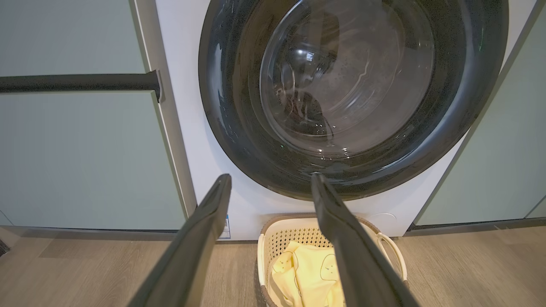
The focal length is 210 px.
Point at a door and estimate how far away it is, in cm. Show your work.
Position in the image: (460, 106)
Opposite edges: (201, 100), (486, 100)
Apparent size = 486 − 201 = 285 px
Actual size ≈ 47.4 cm
Distance = focal length × actual size ÷ apparent size = 210 × 47.4 ÷ 285 = 34.9 cm
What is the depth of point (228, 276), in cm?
55.2
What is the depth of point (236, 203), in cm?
51.4
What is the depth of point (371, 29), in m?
0.33
